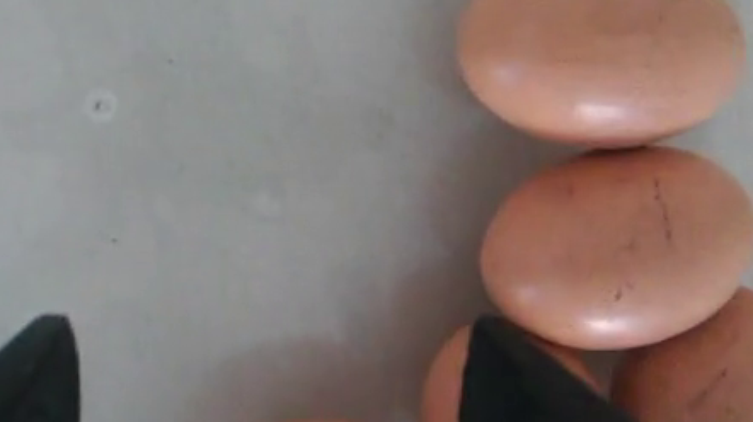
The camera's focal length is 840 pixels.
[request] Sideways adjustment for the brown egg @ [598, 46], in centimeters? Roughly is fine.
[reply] 6 to the right
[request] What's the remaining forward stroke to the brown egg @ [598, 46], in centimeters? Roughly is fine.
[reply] 5
